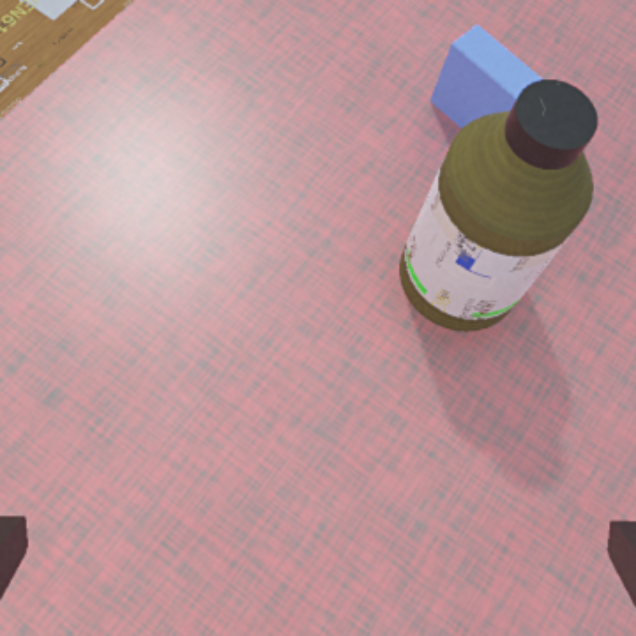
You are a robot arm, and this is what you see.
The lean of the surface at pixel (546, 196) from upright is 33°.
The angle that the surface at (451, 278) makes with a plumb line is 0°.
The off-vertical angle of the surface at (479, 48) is 90°.
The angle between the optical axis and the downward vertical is 24°.
